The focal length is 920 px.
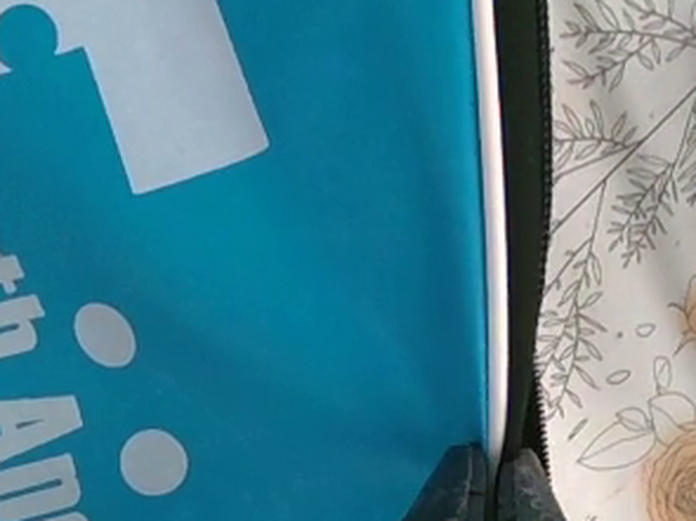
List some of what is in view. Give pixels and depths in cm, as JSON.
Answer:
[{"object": "case", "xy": [121, 203], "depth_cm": 14.8}]

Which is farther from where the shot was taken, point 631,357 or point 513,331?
point 631,357

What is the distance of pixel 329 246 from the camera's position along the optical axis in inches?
5.49

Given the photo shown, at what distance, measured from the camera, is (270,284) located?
144 millimetres

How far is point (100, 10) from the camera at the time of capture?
0.142 m

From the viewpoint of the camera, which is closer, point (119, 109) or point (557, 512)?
point (557, 512)

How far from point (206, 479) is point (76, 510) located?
0.024 metres

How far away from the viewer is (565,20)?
0.789ft

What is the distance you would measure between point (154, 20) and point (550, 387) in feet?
0.493

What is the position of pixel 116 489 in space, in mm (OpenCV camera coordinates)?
(-38, 39, 159)

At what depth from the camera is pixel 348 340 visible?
0.464 feet

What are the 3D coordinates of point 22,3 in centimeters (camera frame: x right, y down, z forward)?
(-4.6, -3.7, 14.6)

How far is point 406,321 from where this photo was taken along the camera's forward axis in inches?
5.42

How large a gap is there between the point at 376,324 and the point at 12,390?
0.063 m

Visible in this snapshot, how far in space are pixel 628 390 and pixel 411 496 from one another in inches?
5.10

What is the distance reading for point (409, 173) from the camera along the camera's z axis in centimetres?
13.2

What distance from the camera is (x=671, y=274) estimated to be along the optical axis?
253 millimetres

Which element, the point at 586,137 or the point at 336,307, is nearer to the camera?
the point at 336,307
